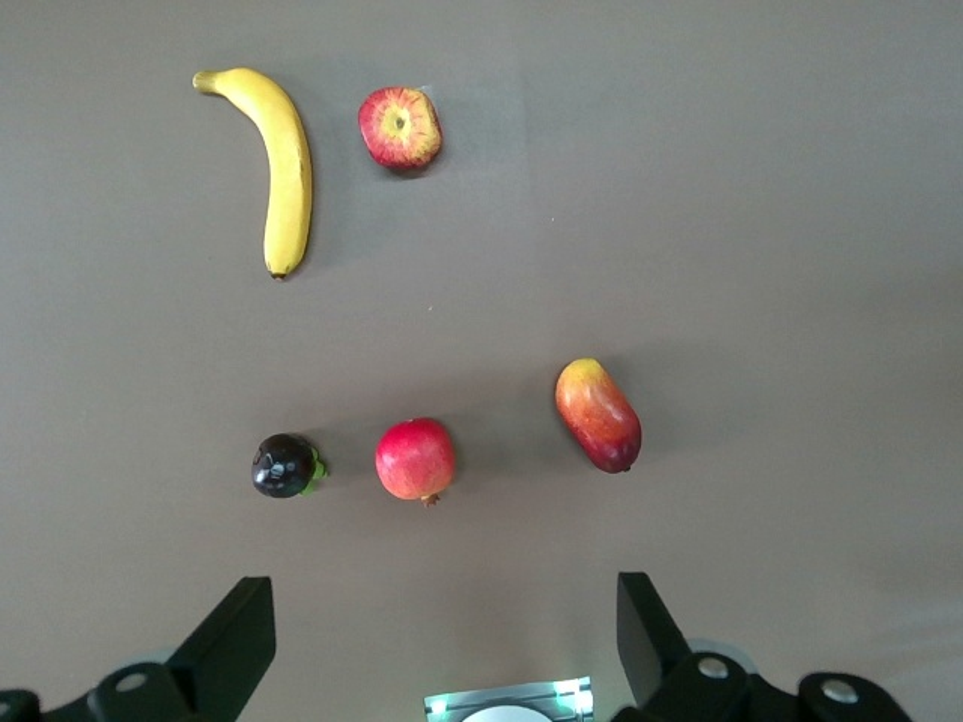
Suppose the reddish-yellow fruit near 596,412 is to be moved into the banana near 249,89's column of the photo. Is the needed shift toward the right?

no

Suppose the image is cut down the middle and the two halves trade places. Would the banana near 249,89 then sit in the left-hand half?

no

To switch this shot from landscape to portrait, suppose you rotate it a quarter turn to the right, clockwise. Would the reddish-yellow fruit near 596,412 then sit below or above the apple near 399,127?

below

If the photo were flipped upside down, which of the reddish-yellow fruit near 596,412 or the apple near 399,127 would end up nearer the top edge?

the reddish-yellow fruit

In a Cartesian frame with y pointing up over the image, would subtracting the y of the reddish-yellow fruit near 596,412 from the y of the banana near 249,89 give a negative or positive number?

positive

